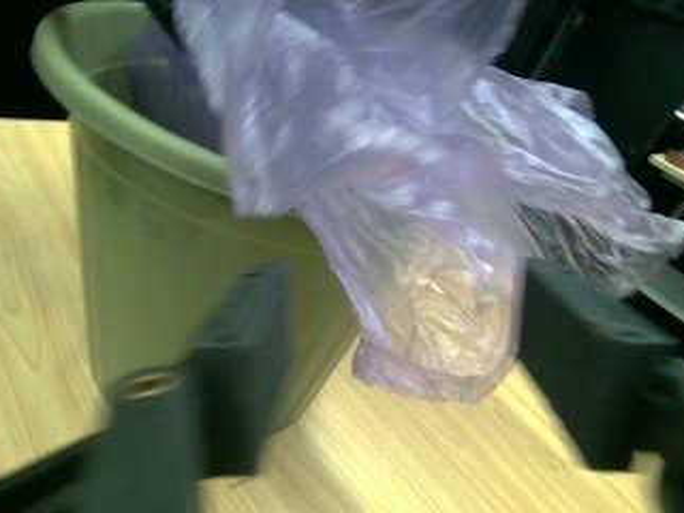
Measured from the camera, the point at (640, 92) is 1.499 metres away.
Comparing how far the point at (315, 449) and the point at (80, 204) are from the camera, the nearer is the point at (80, 204).
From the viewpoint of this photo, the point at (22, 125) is 0.484 metres away.
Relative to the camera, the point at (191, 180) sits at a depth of 0.156 metres.
